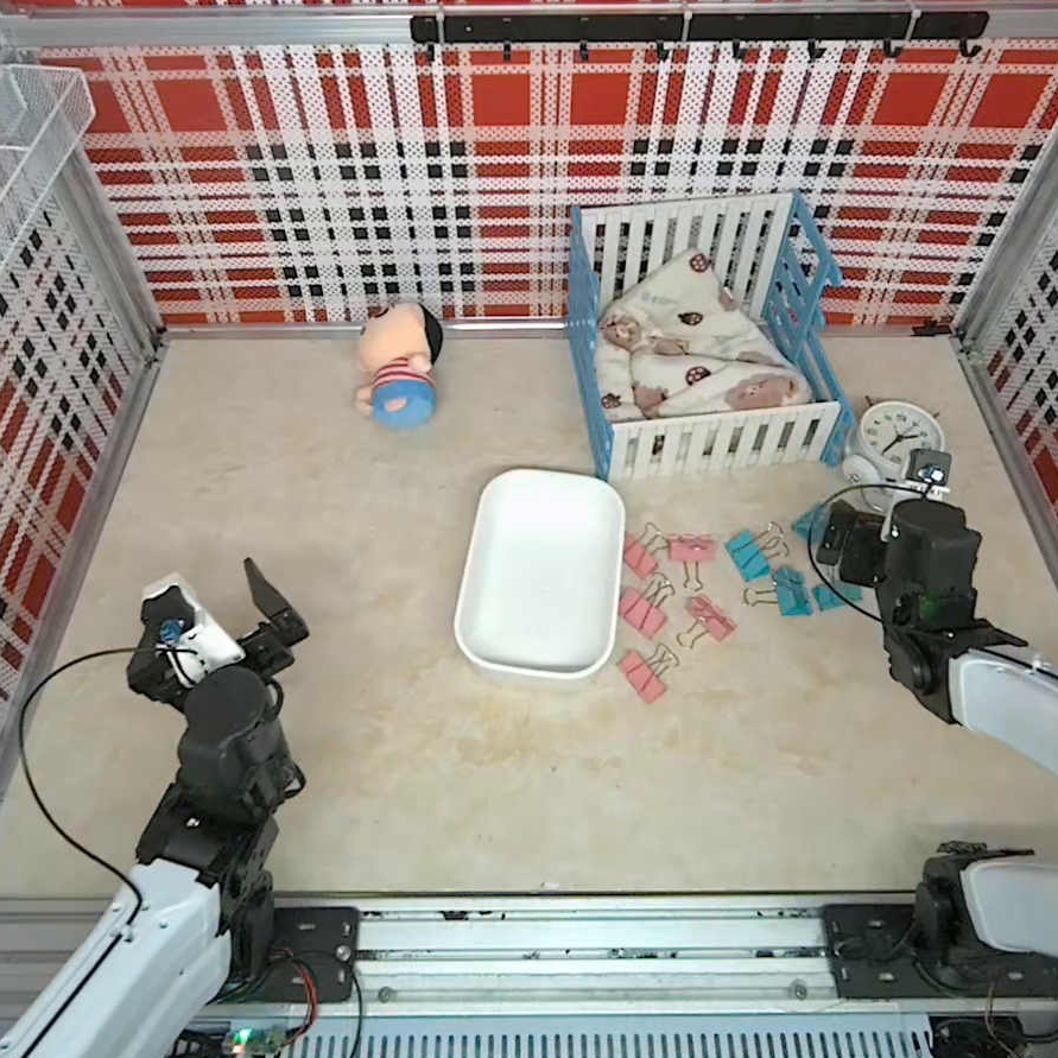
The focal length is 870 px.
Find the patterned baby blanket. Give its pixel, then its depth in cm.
(676, 344), 119.2 cm
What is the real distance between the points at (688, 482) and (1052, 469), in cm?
46.6
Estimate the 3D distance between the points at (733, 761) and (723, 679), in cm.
9.0
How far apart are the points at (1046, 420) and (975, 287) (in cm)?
21.7
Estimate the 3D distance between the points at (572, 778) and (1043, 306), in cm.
83.9
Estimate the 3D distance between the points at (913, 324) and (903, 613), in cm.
66.4
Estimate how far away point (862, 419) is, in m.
1.063
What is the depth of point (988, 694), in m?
0.605
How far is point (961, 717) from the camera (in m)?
0.632
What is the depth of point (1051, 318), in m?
1.099
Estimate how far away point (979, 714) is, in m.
0.616
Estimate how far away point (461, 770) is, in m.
0.855
